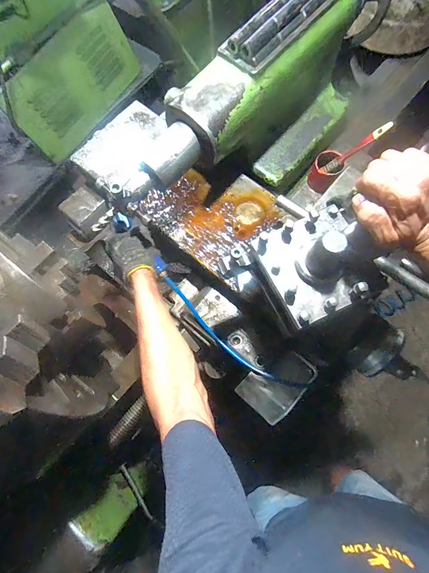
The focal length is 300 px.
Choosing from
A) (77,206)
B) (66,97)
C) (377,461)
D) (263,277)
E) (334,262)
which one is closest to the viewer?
(334,262)

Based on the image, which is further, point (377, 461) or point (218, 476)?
point (377, 461)

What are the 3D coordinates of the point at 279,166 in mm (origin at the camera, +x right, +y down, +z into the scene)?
(144, -265, 665)

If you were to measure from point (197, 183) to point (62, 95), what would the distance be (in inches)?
43.43

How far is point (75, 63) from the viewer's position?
1312 millimetres

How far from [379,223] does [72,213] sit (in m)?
0.615

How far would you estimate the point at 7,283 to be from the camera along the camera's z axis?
0.343 meters

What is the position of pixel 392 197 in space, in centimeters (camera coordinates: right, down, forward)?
(17.9, -9.0, 30.4)

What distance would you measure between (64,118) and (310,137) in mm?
1189

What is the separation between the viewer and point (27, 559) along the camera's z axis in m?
0.565

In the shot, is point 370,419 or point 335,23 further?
point 370,419

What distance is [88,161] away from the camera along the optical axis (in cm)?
68.3

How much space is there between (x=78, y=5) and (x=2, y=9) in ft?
1.021

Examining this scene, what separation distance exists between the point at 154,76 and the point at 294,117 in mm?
1207

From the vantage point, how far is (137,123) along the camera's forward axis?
69.7cm

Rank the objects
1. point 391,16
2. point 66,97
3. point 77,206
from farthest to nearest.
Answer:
point 66,97 > point 391,16 > point 77,206

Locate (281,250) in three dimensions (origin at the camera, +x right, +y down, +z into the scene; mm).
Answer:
(95, -51, 424)

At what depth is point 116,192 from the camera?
0.447 meters

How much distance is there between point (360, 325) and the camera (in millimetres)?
609

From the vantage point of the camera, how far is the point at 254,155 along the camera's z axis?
68.6 centimetres

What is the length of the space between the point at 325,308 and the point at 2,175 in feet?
5.421

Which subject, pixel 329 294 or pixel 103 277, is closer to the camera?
pixel 329 294

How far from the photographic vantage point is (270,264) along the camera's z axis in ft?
1.365
